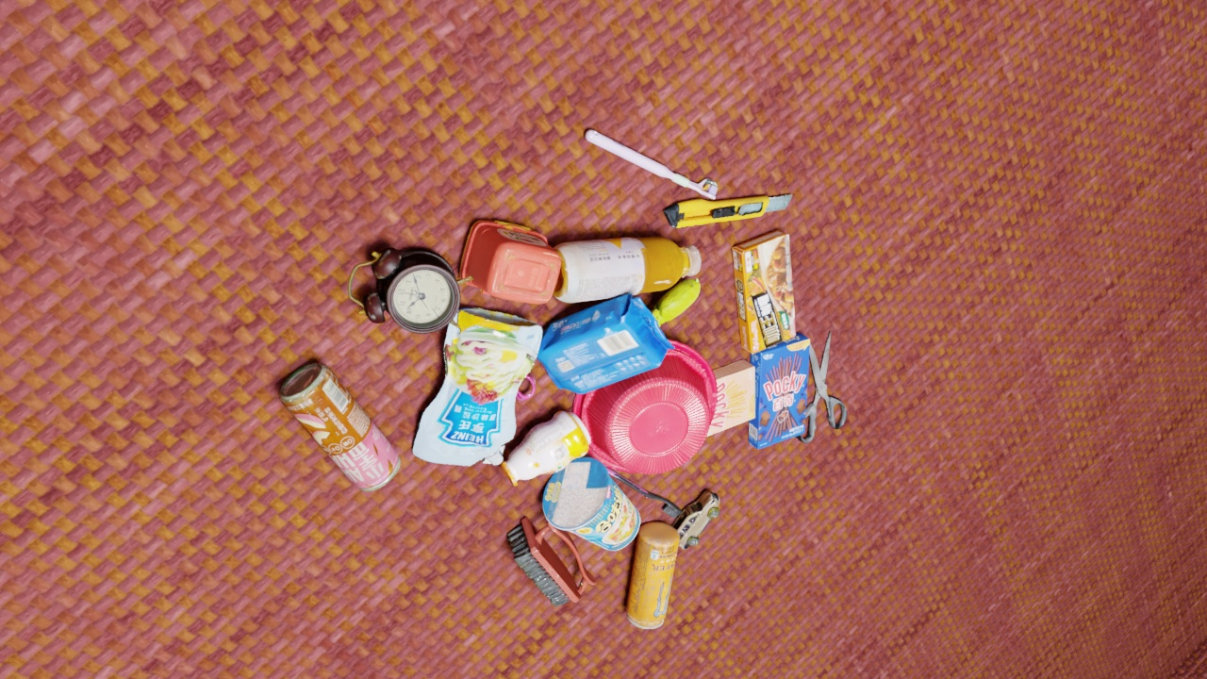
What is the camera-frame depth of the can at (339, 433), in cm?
91.4
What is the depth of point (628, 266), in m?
0.96
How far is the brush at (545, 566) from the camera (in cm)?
112.4
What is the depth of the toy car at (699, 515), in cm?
122.8
